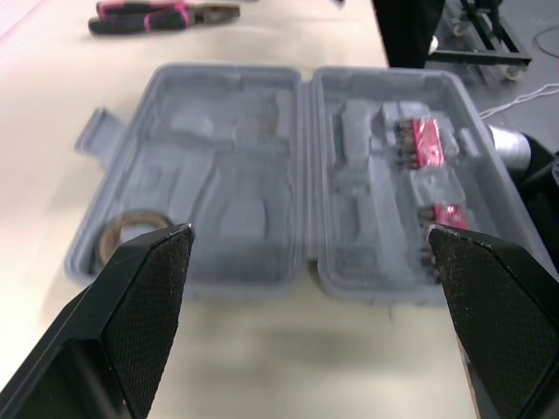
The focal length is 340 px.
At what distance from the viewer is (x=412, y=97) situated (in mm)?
281

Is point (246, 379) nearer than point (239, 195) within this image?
Yes

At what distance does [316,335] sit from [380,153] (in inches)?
5.36

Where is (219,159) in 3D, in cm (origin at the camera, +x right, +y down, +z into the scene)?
(-4.1, -3.4, 23.7)

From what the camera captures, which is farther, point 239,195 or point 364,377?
point 239,195

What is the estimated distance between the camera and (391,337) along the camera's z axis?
0.169 m

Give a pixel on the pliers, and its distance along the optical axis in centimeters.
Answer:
[162, 15], 35.3 centimeters

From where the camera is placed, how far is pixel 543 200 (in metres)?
0.294

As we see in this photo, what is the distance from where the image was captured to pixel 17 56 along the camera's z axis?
339mm

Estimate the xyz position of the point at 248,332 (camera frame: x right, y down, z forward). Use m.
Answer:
(-0.015, 0.061, 0.169)

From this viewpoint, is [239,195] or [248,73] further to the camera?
[248,73]

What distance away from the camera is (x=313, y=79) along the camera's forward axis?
0.895 ft

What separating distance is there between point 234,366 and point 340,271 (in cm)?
6.8

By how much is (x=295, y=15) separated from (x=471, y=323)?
39.8 cm

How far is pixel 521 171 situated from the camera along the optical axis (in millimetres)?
333

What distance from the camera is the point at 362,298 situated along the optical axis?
0.546 feet

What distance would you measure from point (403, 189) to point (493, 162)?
6.2cm

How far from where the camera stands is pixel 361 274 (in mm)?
180
